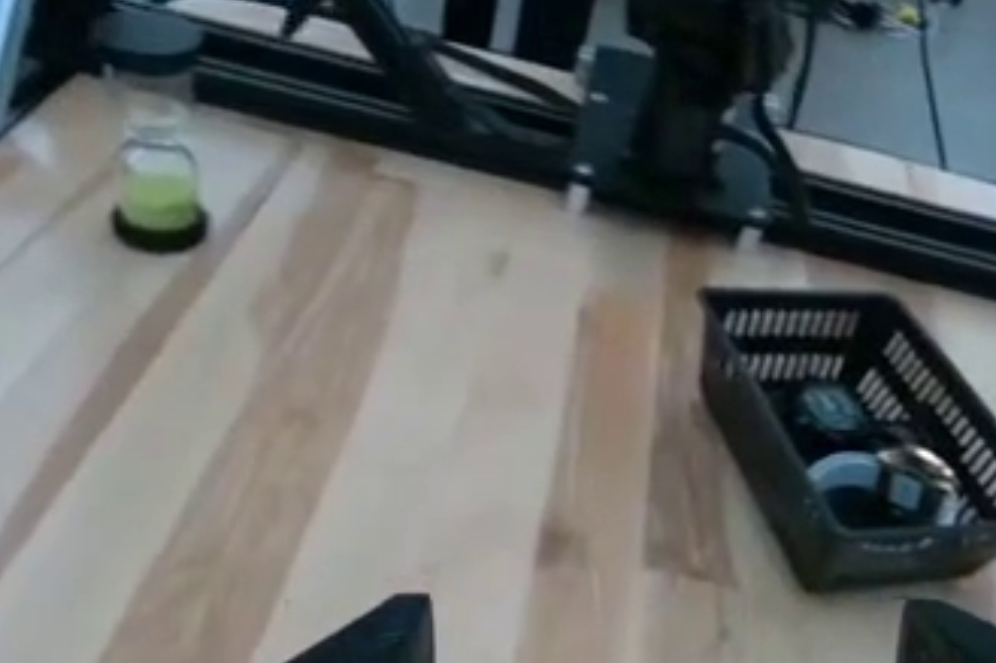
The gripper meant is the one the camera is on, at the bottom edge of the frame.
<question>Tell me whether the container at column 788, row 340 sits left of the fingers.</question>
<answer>nope</answer>
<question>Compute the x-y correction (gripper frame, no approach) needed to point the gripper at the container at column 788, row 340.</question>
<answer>Move 9.4 cm right and 5.6 cm down.</answer>
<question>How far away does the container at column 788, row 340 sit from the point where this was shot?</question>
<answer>That's 48.8 cm.</answer>
